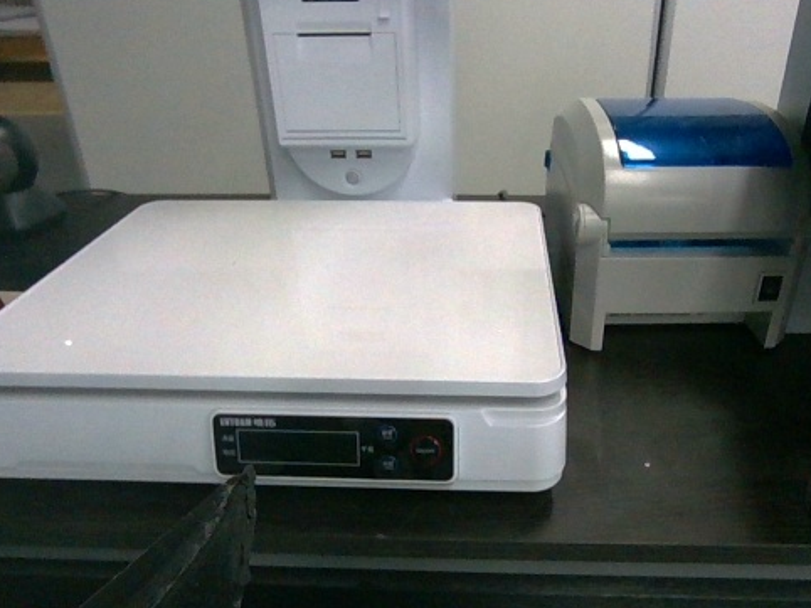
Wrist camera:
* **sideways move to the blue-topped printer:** right: 13.6cm
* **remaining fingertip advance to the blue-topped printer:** 39.6cm
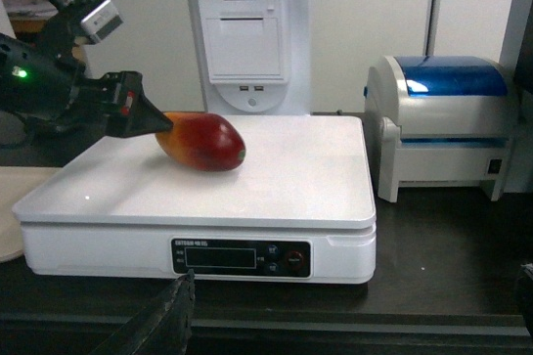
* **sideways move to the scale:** left: 19.3cm
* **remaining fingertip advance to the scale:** 23.5cm
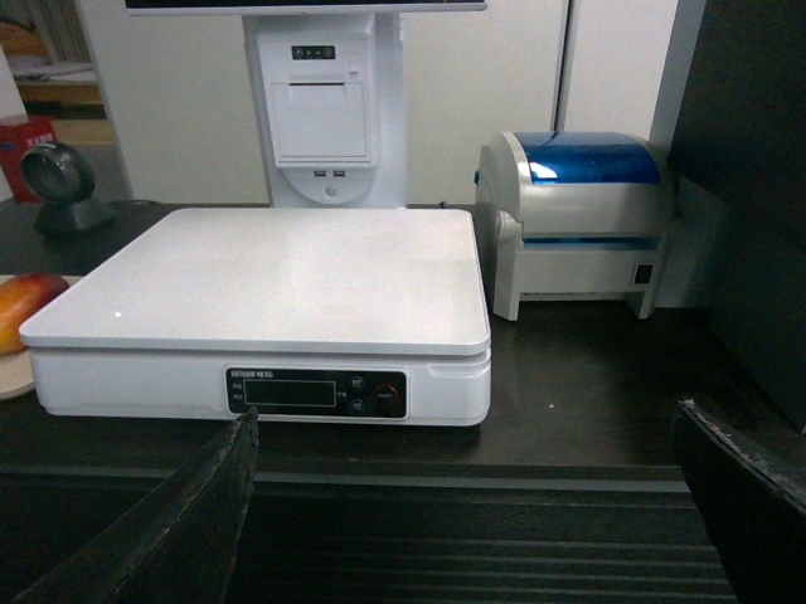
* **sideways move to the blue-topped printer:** right: 13.6cm
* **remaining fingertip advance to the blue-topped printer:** 39.6cm
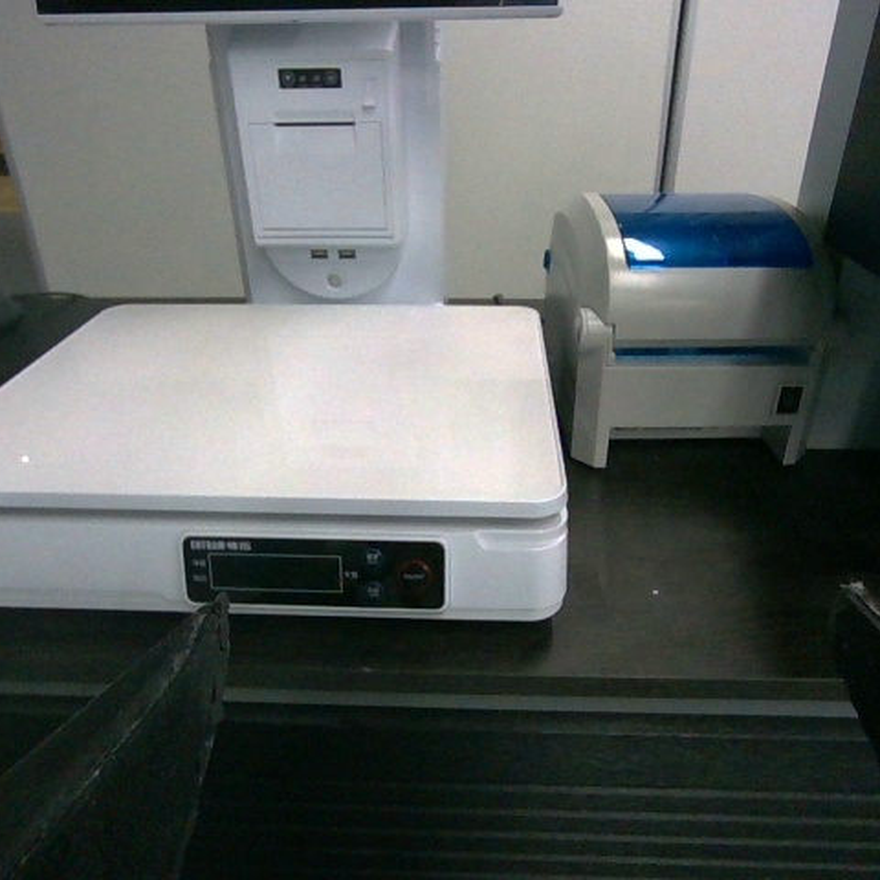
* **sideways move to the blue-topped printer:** right: 13.4cm
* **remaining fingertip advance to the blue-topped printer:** 39.6cm
